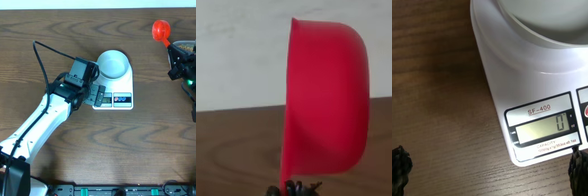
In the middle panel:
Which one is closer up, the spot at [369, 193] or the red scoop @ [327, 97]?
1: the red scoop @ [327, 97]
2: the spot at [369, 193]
1
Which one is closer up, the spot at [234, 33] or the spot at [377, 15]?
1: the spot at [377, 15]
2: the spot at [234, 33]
1
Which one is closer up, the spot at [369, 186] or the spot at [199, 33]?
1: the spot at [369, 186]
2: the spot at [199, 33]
1
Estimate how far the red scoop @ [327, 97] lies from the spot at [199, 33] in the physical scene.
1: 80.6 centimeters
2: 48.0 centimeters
2
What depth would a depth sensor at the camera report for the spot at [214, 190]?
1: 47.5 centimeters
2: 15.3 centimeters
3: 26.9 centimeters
1
